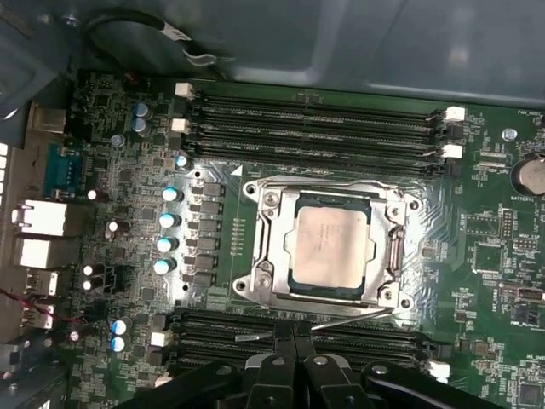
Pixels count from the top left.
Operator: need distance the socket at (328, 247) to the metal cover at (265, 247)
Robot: roughly 35 millimeters
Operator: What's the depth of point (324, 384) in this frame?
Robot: roughly 99 millimeters
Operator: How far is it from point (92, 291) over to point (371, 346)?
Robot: roughly 163 millimeters
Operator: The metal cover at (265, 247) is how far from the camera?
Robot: roughly 190 millimeters
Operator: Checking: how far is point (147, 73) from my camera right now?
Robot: roughly 200 millimeters
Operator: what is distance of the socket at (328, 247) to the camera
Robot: roughly 186 millimeters
